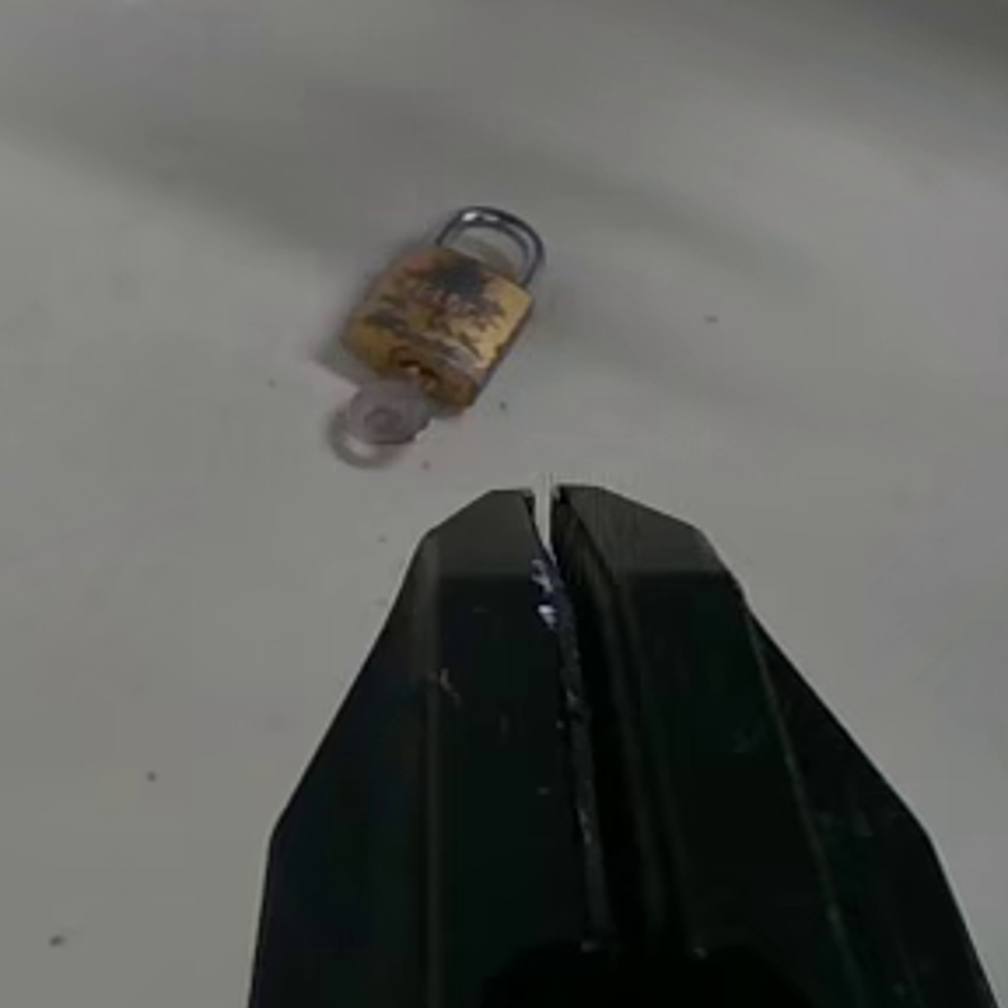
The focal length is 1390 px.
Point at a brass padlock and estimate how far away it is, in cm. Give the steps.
Pixel: (435, 327)
Opposite edges: (375, 281), (497, 362)
Apparent size = sqrt((497 - 375)**2 + (362 - 281)**2) = 146 px
True size ~ 2.4 cm
Depth = focal length * true size / apparent size = 1390 * 2.4 / 146 = 22.8 cm
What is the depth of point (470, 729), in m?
0.068
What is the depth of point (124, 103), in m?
0.240
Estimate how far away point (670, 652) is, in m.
0.071
